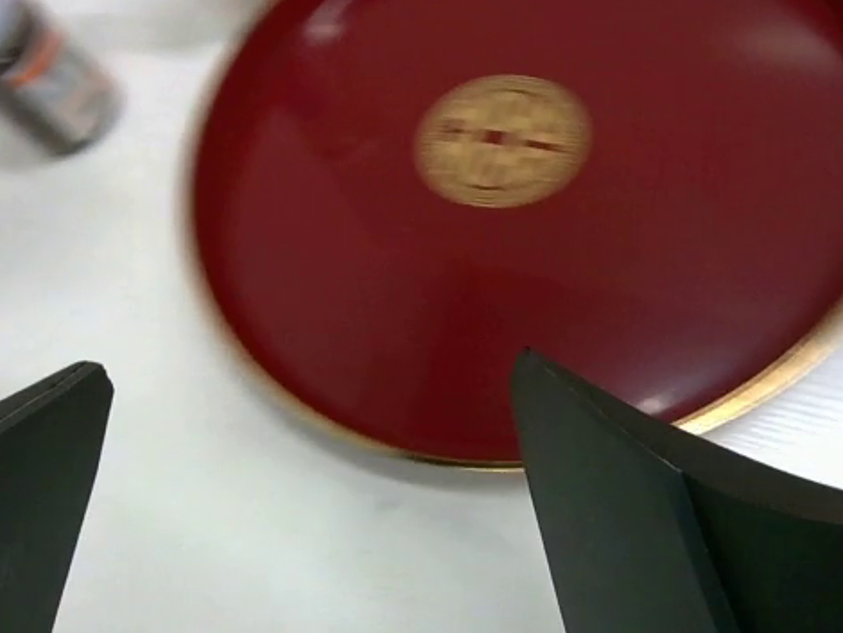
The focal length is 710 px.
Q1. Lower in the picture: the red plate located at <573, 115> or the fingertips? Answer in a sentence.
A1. In the picture, the fingertips appear lower than the red plate located at <573, 115>.

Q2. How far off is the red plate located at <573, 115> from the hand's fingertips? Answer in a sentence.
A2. The gap between the jaw tips and the red plate located at <573, 115> is about 217 mm.

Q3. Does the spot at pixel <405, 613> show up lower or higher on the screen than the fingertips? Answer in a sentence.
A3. The spot at pixel <405, 613> is lower in the 2D image.

